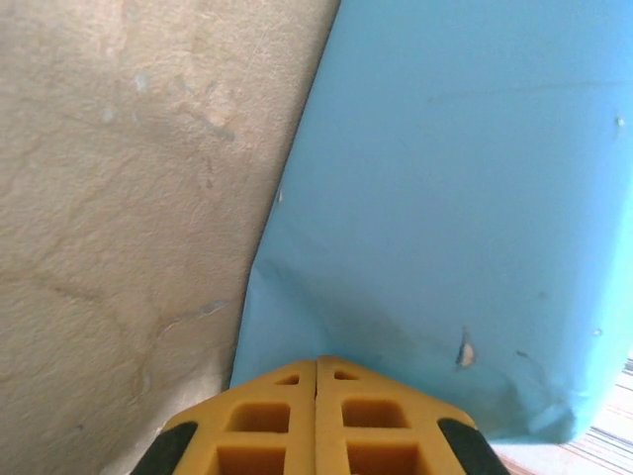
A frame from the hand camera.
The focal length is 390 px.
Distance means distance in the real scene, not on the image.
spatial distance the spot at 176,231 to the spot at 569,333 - 3 inches
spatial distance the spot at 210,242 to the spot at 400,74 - 2 inches
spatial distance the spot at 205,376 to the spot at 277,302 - 1 inch
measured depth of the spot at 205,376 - 4 inches
